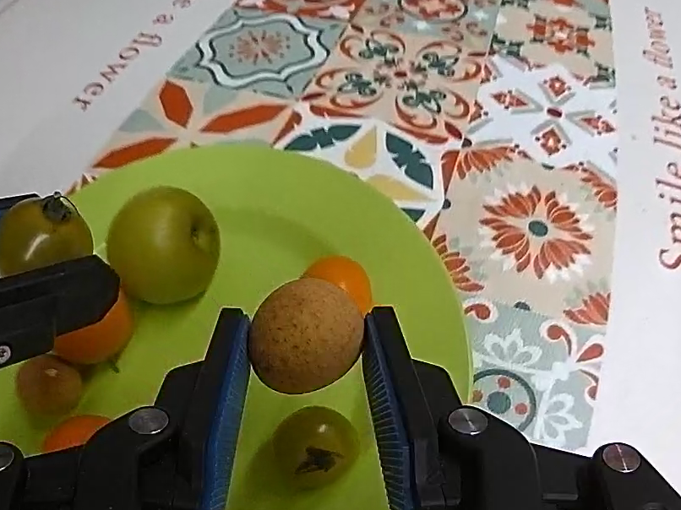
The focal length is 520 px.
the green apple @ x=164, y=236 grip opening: 4.7 centimetres
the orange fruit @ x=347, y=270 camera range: 19.6 centimetres
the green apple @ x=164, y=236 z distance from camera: 19.6 centimetres
